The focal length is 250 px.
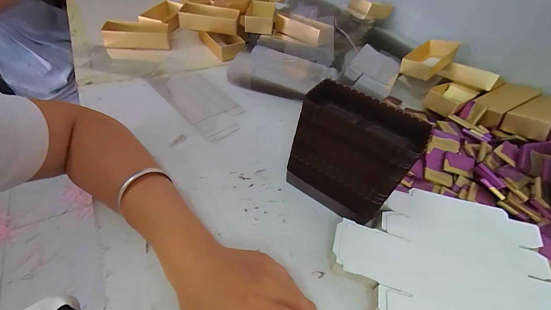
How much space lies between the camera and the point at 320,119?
0.780 ft

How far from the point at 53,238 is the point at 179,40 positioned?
35.86 inches

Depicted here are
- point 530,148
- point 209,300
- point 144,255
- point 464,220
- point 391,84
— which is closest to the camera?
point 209,300

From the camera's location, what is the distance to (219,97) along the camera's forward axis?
0.430 metres

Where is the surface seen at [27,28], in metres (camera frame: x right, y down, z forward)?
(-0.699, -0.356, 0.710)

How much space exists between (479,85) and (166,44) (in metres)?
0.603

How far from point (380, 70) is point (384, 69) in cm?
1.1

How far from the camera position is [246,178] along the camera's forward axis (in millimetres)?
325

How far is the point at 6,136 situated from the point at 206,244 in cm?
18.8

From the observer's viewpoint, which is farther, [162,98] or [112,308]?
[162,98]

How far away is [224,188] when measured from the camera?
0.313m

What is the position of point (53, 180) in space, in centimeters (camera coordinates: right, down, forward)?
(-92.1, 10.6, 104.6)

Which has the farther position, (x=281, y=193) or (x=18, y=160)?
(x=281, y=193)

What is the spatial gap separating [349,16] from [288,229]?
0.452m

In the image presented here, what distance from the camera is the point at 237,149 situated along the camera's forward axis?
358mm

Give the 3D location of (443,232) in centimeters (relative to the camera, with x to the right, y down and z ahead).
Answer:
(18.2, 8.4, 27.4)

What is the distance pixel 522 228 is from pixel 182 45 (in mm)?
640

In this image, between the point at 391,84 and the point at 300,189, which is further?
the point at 391,84

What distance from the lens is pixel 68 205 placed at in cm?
101.8

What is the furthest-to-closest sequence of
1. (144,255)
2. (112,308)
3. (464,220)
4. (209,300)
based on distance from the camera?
(464,220) > (144,255) > (112,308) > (209,300)

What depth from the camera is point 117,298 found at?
22.1cm

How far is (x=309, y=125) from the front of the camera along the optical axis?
24.9 centimetres

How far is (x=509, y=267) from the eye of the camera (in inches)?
10.02
